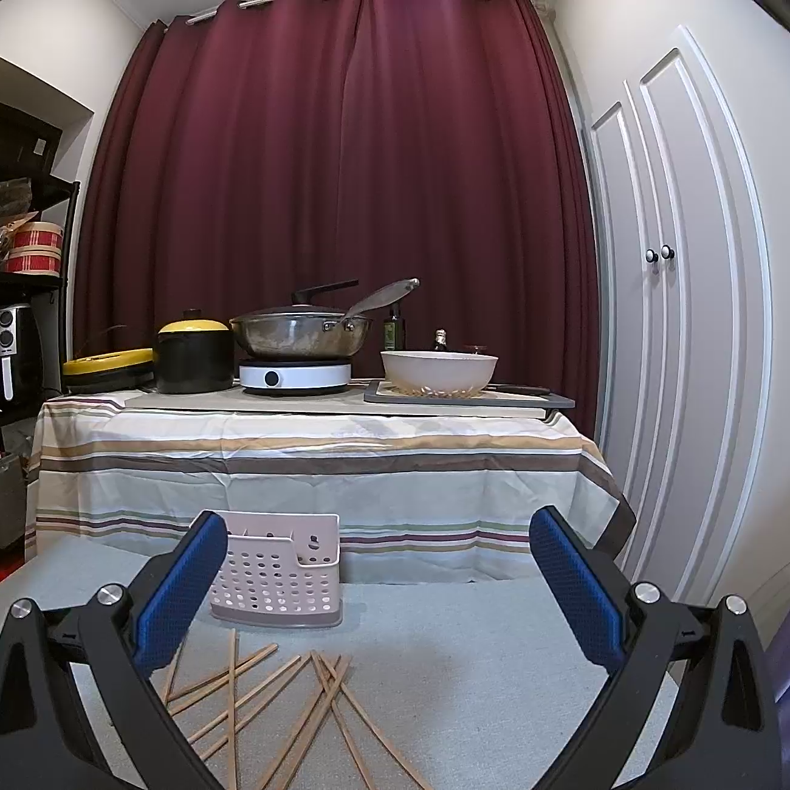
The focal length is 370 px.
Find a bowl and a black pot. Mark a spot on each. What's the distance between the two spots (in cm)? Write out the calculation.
Bowl: at (439, 374), depth ≈ 65.3 cm
Black pot: at (192, 349), depth ≈ 76.1 cm
Difference across the image ≈ 53.3 cm
Depth difference = 76.1 - 65.3 = 10.8 cm
Distance = √(difference across the image² + depth difference²) = √(53.3² + 10.8²) = 54.4 cm
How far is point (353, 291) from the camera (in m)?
1.058
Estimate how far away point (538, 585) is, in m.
0.500
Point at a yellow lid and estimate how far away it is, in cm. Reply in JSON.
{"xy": [115, 360], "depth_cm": 73.9}
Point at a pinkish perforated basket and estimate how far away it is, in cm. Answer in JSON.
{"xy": [277, 577], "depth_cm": 41.0}
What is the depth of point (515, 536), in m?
0.590
